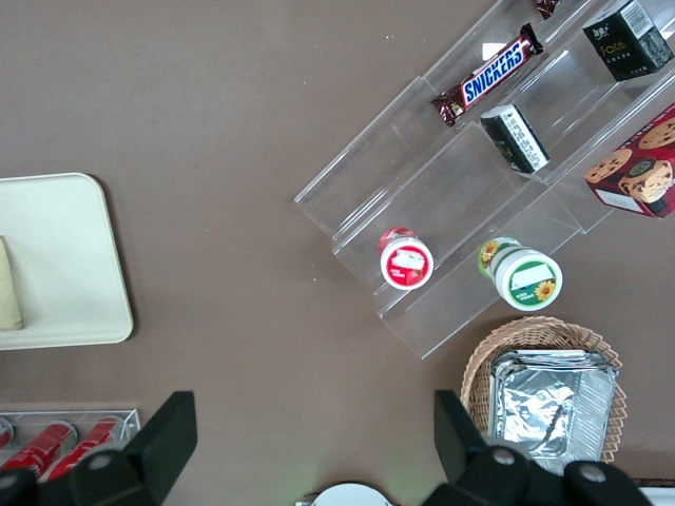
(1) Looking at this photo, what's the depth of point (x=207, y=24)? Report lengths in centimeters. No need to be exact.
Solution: 53 cm.
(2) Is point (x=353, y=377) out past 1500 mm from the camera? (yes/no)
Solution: No.
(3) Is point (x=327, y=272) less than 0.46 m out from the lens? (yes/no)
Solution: No.
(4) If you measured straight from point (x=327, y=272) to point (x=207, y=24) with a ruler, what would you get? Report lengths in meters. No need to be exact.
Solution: 0.36 m.
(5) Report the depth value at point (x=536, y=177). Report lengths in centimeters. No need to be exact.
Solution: 49 cm.
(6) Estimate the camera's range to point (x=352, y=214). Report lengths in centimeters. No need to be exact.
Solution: 59 cm.
